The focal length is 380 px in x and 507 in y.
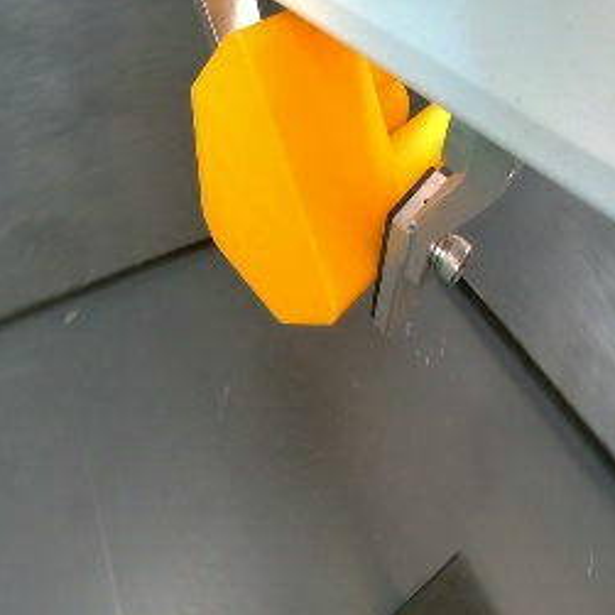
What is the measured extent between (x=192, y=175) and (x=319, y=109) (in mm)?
172

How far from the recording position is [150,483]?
0.192 m

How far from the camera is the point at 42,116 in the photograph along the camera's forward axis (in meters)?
0.221

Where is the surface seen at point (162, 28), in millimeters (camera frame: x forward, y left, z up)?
(245, 94, 136)

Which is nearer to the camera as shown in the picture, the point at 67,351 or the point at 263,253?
the point at 263,253

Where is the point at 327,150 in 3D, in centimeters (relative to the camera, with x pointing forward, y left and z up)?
(11.4, -0.6, 3.5)

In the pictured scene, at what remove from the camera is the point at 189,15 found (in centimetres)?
25.1

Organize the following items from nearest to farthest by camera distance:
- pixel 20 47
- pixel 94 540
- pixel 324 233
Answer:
pixel 324 233 → pixel 94 540 → pixel 20 47

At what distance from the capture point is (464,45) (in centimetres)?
6.5

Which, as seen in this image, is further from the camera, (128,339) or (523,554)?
(128,339)

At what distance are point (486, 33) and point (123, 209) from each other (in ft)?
0.771

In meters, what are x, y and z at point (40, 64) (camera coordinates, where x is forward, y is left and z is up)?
(0.219, 0.156, 0.106)

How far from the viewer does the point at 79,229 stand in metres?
0.234

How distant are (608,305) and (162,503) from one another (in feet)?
0.859

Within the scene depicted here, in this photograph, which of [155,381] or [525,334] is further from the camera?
[525,334]

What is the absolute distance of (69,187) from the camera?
230 mm

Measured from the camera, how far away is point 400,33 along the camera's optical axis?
72mm

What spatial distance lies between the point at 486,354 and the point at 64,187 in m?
0.279

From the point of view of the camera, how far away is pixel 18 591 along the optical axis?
0.164 metres

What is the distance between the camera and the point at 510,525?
200 mm

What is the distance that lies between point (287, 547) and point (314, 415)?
0.183ft

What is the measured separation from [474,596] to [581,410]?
127 millimetres

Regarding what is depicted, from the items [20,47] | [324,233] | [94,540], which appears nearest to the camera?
[324,233]
